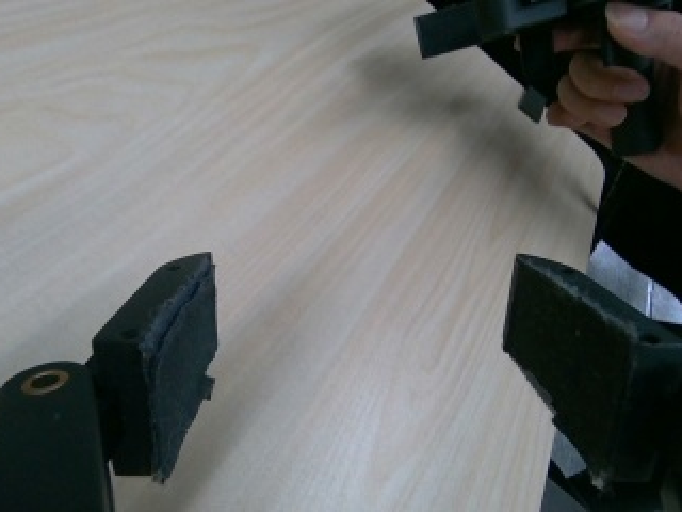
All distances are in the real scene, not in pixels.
Say how far the spot at pixel (x=631, y=148) is from the spot at pixel (x=367, y=350). 8.2 in
Give me the range from the camera to the spot at pixel (x=197, y=103). 8.3 in
does the spot at pixel (x=367, y=350) sit closer to the lens than the spot at pixel (x=350, y=35) does
True or false? true
Depth difference? the spot at pixel (x=131, y=180) vs. the spot at pixel (x=109, y=350). 4.5 in
Which of the two, the spot at pixel (x=631, y=148) or the spot at pixel (x=352, y=269), is further from the camera? the spot at pixel (x=631, y=148)
What distance separates the spot at pixel (x=131, y=180) from the spot at pixel (x=197, y=103)? 2.2 in
What is the true 3D distance from the spot at pixel (x=352, y=269) to the spot at pixel (x=350, y=35)? 7.2 in
